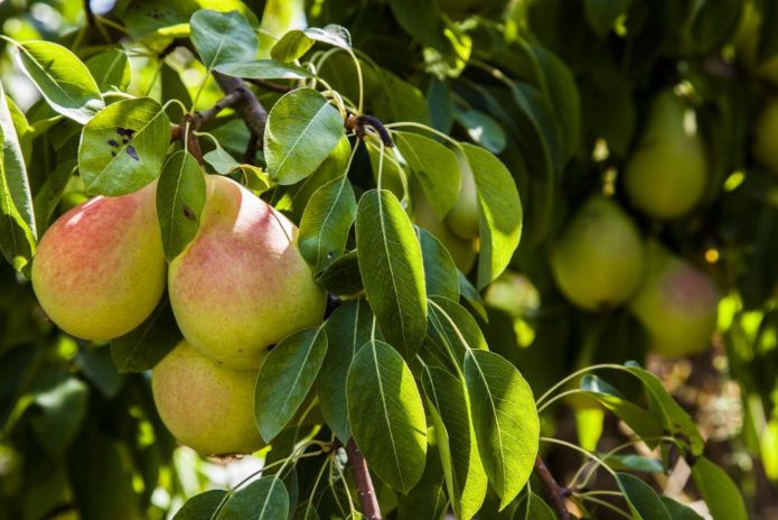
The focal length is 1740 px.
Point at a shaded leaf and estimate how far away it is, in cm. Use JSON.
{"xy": [386, 415], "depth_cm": 73.1}
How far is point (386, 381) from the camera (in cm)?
73.4
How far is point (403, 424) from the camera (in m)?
0.73
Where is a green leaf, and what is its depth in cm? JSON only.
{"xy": [392, 270], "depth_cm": 73.6}
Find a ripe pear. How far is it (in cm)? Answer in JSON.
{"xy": [242, 278], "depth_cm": 74.7}
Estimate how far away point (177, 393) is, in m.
0.80
